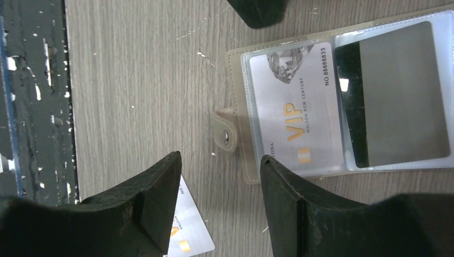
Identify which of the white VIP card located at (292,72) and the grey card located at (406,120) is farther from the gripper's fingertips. the grey card
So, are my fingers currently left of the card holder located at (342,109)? yep
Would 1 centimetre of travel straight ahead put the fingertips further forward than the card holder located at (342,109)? nope
